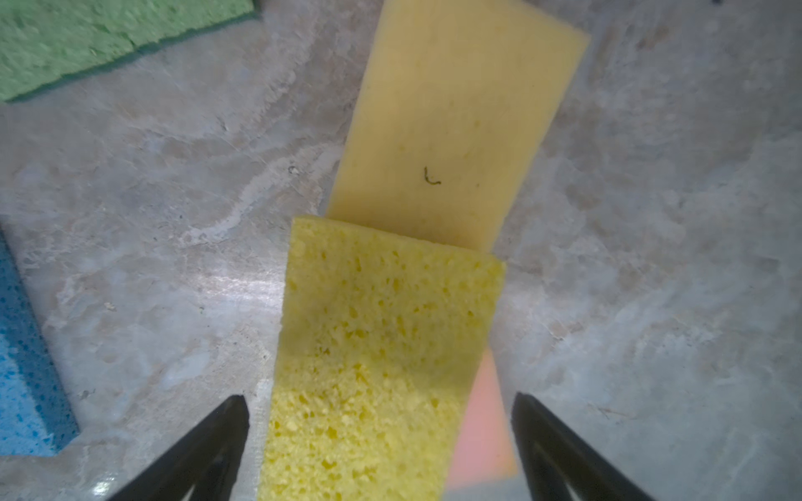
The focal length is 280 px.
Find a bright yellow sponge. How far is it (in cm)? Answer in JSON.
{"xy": [391, 299], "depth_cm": 10.2}
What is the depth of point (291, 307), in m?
0.105
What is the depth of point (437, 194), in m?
0.110
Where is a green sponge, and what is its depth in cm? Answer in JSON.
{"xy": [59, 37], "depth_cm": 10.0}
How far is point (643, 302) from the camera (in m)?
0.144
